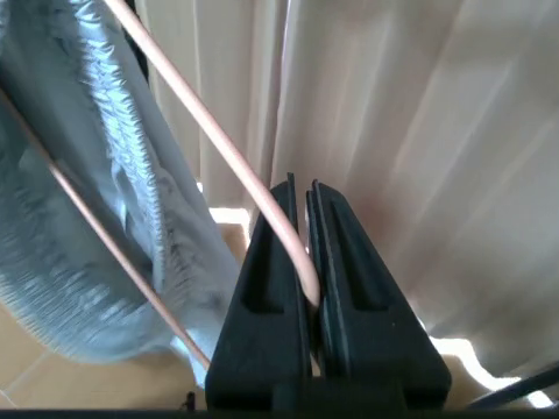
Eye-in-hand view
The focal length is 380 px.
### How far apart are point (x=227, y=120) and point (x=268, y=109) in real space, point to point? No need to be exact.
The distance from point (x=227, y=120) to point (x=268, y=109) is 21 centimeters.

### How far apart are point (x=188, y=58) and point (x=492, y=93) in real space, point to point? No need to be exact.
The distance from point (x=188, y=58) to point (x=492, y=93) is 63 centimeters.

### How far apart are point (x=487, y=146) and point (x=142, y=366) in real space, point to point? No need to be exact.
The distance from point (x=487, y=146) to point (x=142, y=366) is 104 centimeters.

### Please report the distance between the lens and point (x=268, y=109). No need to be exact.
From the lens, point (x=268, y=109) is about 84 centimeters away.

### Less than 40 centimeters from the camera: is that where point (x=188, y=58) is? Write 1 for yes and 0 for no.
0

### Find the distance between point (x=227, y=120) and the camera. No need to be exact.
In this image, the depth of point (x=227, y=120) is roughly 102 centimeters.

